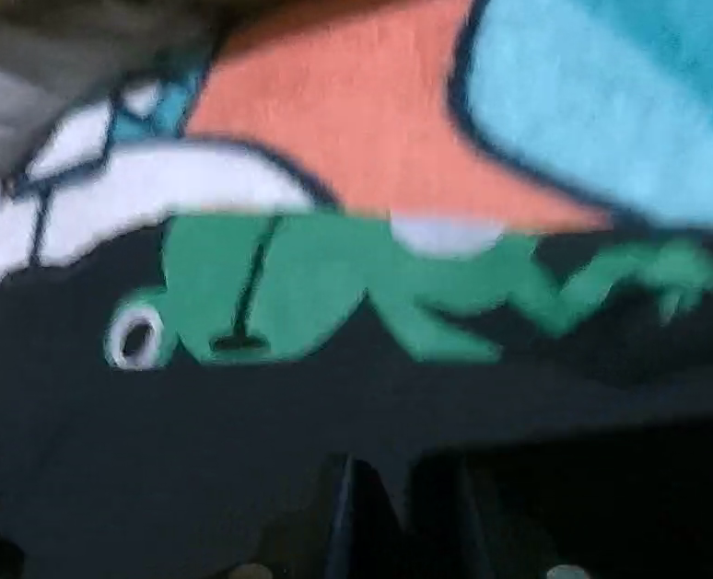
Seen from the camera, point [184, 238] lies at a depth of 19.4 centimetres.
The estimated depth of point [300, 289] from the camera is 16.9 centimetres.
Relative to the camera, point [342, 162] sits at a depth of 20.5 centimetres.
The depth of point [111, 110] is 28.6 centimetres.
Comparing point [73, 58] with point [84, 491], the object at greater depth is point [73, 58].
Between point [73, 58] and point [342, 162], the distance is 19.4 centimetres.
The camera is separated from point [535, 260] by 14.0 centimetres.
